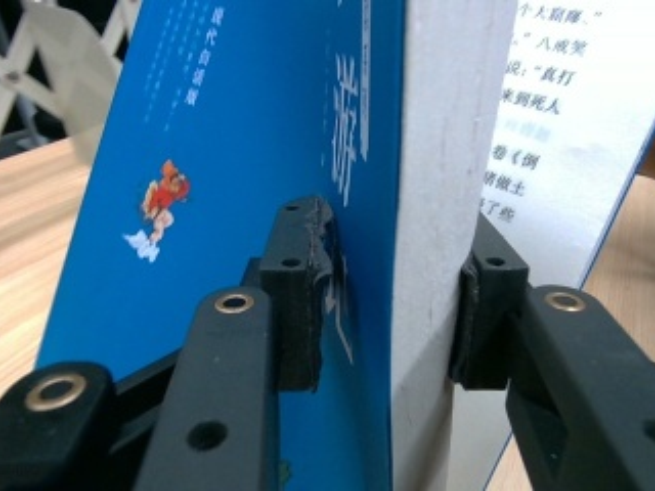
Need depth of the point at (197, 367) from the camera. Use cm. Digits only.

6.2

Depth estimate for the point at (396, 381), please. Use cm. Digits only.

8.5

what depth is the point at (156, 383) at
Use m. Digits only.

0.074

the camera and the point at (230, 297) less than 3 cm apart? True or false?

false

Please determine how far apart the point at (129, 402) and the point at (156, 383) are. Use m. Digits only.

0.005

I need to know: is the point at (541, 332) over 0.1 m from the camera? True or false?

false

